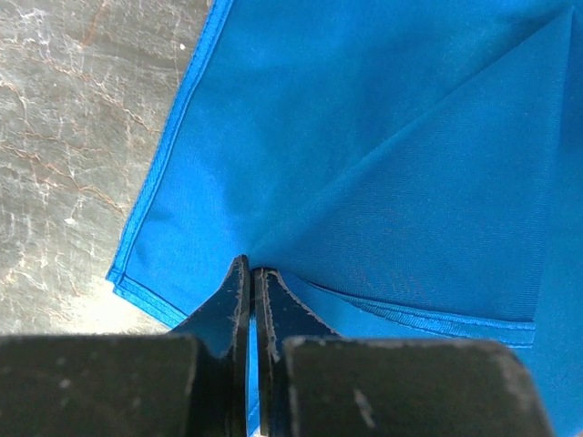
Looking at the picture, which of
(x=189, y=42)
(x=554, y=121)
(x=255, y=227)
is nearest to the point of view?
(x=554, y=121)

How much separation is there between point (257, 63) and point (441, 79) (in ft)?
0.258

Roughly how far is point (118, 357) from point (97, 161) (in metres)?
0.212

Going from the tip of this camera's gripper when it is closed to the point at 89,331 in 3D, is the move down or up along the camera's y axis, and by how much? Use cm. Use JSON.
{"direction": "down", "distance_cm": 6.3}

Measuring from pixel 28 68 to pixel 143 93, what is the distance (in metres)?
0.071

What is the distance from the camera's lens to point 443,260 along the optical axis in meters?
0.169

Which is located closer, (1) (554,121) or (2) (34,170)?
(1) (554,121)

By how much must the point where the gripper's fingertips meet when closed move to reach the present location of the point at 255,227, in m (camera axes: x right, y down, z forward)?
(-0.005, -0.013, 0.060)

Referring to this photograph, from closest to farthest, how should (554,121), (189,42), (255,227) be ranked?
(554,121) → (189,42) → (255,227)

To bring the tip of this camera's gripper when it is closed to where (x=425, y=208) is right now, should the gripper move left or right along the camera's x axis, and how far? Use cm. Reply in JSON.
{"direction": "right", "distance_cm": 6.8}

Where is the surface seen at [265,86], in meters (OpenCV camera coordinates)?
(-0.012, -0.061, 0.181)

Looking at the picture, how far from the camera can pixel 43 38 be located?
0.641ft

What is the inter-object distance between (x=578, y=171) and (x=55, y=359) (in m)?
0.192

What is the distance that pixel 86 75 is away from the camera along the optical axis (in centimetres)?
19.8

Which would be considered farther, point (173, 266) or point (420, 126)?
point (173, 266)

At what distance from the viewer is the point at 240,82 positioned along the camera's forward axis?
18.3 centimetres

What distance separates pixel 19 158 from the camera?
0.226 meters

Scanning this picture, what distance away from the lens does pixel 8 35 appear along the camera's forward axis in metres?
0.199

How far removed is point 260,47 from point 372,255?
0.103 metres

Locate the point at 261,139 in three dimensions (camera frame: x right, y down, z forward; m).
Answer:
(-0.015, -0.038, 0.191)

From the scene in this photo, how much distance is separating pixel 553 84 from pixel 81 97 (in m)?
0.217

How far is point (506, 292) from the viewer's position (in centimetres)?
17.8

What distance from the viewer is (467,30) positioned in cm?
15.9

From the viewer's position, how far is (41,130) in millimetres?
216

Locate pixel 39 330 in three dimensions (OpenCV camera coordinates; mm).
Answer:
(-189, 84, 278)

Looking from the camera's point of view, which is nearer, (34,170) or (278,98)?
(278,98)

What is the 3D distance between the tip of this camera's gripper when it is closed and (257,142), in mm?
69
